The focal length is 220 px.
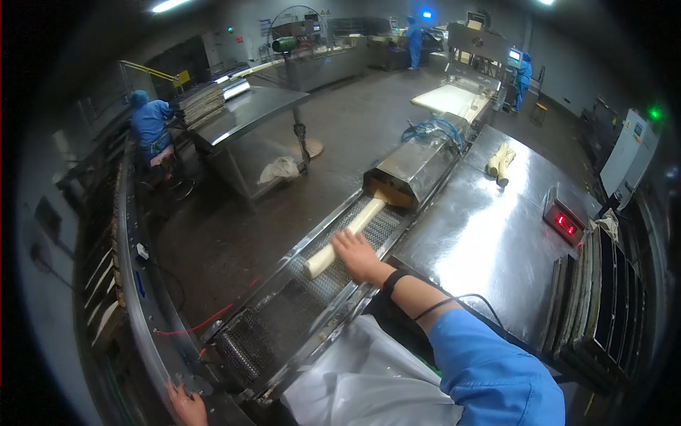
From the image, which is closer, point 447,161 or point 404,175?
point 404,175

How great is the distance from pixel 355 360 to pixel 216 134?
1.449m

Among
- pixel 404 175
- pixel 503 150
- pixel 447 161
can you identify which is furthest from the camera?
pixel 503 150

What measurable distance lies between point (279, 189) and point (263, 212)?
23.7cm

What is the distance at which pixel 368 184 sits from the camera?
742 millimetres

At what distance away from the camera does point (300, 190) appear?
1.841 metres

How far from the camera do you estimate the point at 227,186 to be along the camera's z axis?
1751 mm

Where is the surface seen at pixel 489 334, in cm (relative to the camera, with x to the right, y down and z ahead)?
(18.7, 15.0, 21.8)

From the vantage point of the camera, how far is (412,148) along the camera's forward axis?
74.4cm

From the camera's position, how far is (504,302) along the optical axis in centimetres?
49.0

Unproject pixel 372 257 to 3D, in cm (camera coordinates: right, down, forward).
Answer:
(6.1, 9.0, 54.3)

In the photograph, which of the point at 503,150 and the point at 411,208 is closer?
the point at 411,208

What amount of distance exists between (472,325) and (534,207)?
81.6cm

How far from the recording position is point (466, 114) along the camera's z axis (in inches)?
45.22

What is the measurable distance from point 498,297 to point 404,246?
0.339 m

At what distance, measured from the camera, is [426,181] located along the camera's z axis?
0.664 metres

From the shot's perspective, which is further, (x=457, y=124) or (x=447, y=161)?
(x=457, y=124)

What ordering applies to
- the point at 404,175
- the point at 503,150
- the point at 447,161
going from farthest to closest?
the point at 503,150, the point at 447,161, the point at 404,175

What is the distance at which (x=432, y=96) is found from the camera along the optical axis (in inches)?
50.31

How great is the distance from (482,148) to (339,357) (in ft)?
3.779

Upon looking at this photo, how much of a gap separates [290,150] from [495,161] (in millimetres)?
1752

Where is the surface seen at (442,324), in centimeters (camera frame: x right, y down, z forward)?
(14.2, 15.5, 28.3)

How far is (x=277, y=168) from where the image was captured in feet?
5.763
